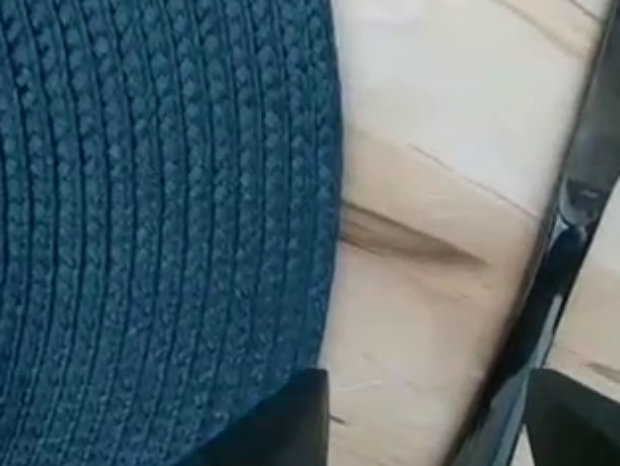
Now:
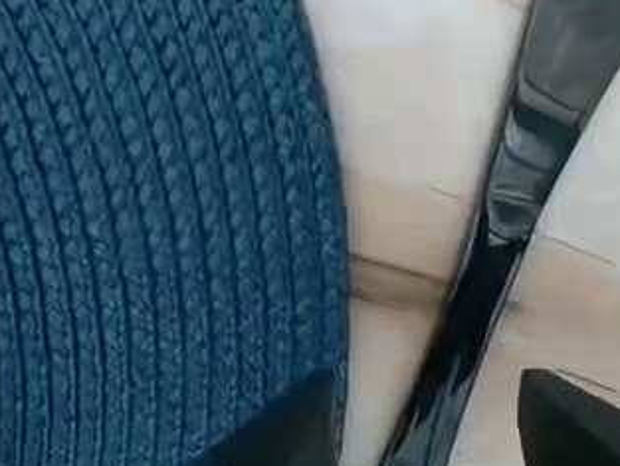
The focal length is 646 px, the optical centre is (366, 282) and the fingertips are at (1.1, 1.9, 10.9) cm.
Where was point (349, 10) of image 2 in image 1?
out of view
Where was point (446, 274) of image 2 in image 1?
[421, 227]
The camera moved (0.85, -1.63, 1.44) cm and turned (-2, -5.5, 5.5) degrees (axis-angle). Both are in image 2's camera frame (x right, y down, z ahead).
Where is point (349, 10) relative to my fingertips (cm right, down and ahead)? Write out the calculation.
Same point in image 1: out of view, so can't triangulate
Depth ≈ 10.7 cm
Right of the camera = (x − centre x) × depth ÷ focal length = (349 − 366) × 10.7 ÷ 646 = -0.3 cm
Down from the camera = (y − centre y) × depth ÷ focal length = (10 − 282) × 10.7 ÷ 646 = -4.5 cm
Offset = (right, down, depth) − fingertips = (-0.3, -4.5, 10.7) − (1.1, 1.9, 10.9) = (-1.4, -6.4, -0.2) cm
Would the fingertips close on that exact spot? no
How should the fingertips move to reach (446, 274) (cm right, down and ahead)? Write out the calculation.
Same point in image 1: (421, 227)
Lens distortion: small
With the camera's turn undone = (421, 227) rotated by (2, 5.5, -5.5) degrees = (478, 195)
Parallax in y = 195 − 274 = -79 px
Pixels from centre = 195 − 282 = -87 px
Depth = (focal length × move down − pixels from centre × move ahead) ÷ parallax = (646 × (-1.63) − (-87) × 1.44) ÷ (-79) = (-1052.98 − (-125.28)) ÷ (-79) = -927.7 ÷ (-79) = 11.7 cm
Right of the camera = (x − centre x) × depth ÷ focal length = (446 − 366) × 11.7 ÷ 646 = 1.4 cm
Down from the camera = (y − centre y) × depth ÷ focal length = (274 − 282) × 11.7 ÷ 646 = -0.1 cm
Offset = (right, down, depth) − fingertips = (1.4, -0.1, 11.7) − (1.1, 1.9, 10.9) = (0.3, -2.0, 0.8) cm
Would the fingertips close on that exact spot? maybe
